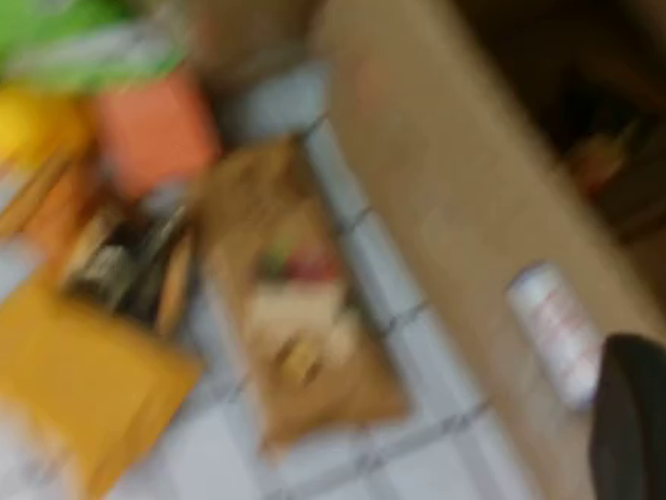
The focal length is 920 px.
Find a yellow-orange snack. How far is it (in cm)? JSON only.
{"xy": [96, 389], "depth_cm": 35.2}
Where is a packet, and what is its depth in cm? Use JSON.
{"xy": [321, 370], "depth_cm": 37.2}
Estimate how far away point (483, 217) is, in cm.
25.5
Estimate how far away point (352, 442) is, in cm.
38.0
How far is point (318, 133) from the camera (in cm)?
42.0
